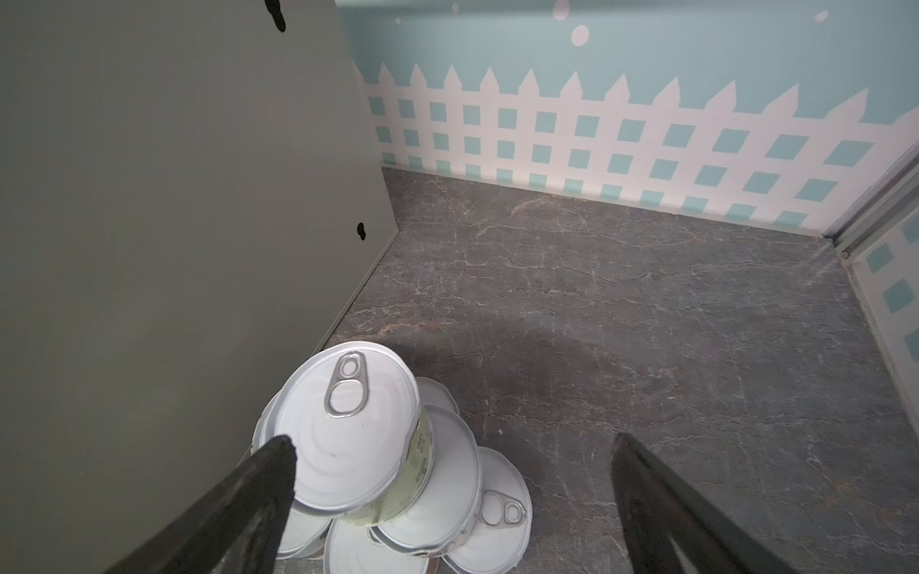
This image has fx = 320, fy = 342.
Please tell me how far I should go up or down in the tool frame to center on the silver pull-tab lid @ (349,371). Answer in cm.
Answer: 3.2 centimeters down.
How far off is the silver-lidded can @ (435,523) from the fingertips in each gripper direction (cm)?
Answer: 0.7 centimeters left, 10.9 centimeters down, 4.0 centimeters forward.
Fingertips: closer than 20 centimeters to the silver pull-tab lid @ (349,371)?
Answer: Yes.
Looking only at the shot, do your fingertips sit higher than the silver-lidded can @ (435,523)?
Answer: Yes.
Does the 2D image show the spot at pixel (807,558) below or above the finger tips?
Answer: Below.
